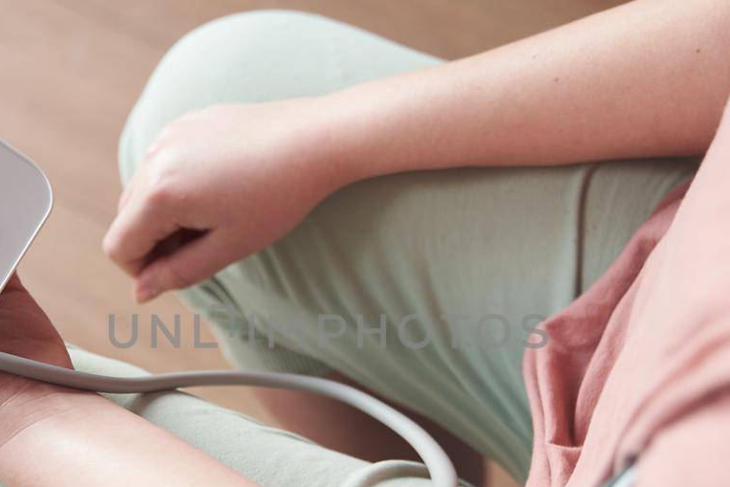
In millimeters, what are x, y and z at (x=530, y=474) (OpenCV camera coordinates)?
(82, 114, 551)

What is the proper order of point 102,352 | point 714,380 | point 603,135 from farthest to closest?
1. point 102,352
2. point 603,135
3. point 714,380

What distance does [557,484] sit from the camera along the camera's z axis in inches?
20.7

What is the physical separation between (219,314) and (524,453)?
0.77 ft

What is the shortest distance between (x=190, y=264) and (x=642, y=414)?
1.25 ft

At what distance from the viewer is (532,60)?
669 millimetres

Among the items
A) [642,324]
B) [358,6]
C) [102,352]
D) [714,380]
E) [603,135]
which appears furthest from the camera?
[358,6]

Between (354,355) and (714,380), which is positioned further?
(354,355)

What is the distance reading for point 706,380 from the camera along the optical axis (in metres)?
0.36

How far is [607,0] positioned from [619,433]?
0.97m

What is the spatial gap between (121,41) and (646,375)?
930mm

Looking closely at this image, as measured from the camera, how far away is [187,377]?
0.65 metres

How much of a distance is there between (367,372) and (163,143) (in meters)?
0.20

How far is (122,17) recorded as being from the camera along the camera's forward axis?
124 cm

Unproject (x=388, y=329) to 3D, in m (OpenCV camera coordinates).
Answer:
(0.01, 0.06, 0.71)

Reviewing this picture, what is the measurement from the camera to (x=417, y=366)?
724mm

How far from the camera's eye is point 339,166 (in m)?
0.68

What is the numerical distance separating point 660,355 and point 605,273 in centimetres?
21

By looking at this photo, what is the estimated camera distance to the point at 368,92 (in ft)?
2.26

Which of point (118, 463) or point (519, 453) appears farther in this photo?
point (519, 453)

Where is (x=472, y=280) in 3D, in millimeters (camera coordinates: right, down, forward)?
(64, 23, 676)

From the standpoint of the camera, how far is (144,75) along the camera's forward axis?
1.21 m

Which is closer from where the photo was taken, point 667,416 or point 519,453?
point 667,416
